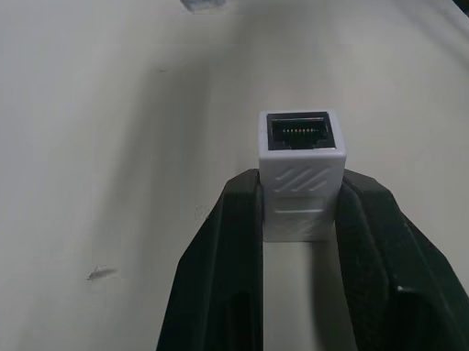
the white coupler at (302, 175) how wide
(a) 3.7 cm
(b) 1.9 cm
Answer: b
